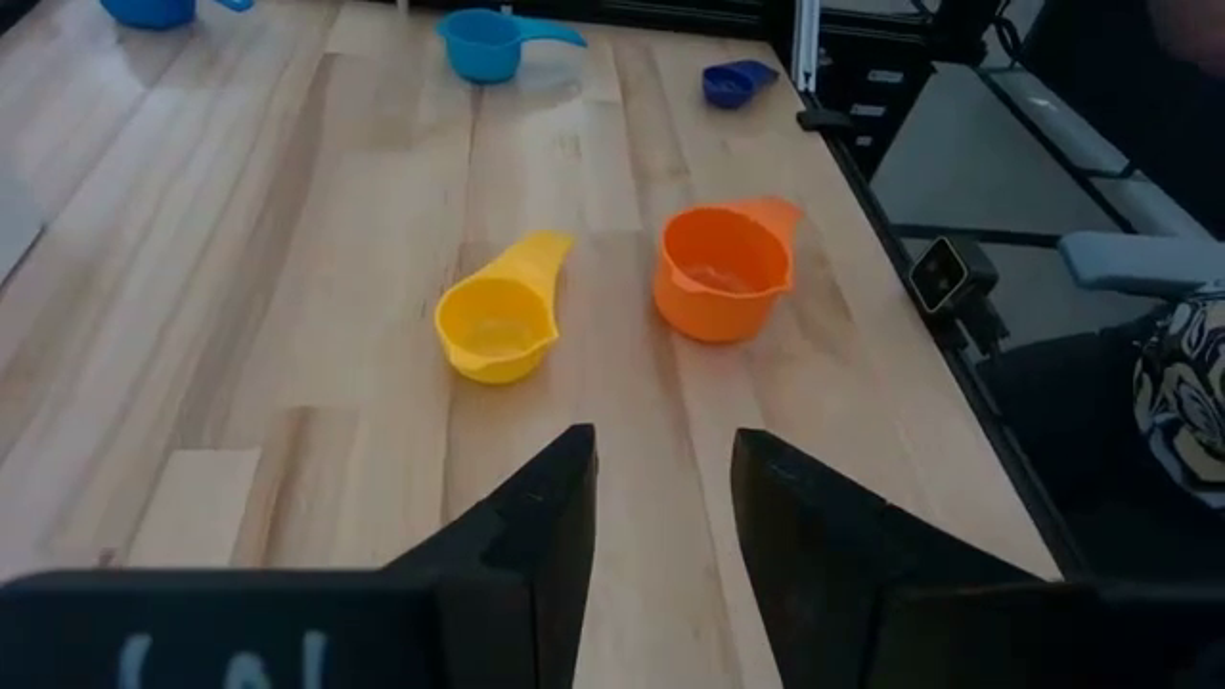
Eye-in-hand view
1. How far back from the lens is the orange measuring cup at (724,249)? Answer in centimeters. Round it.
43 cm from the camera.
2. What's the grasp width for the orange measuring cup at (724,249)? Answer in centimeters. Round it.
Just about 9 cm.
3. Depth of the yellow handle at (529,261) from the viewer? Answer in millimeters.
The yellow handle at (529,261) sits about 388 mm away.
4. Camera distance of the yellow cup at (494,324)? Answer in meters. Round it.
0.38 m.
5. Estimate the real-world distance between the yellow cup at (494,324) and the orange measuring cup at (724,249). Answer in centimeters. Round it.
17 cm or so.
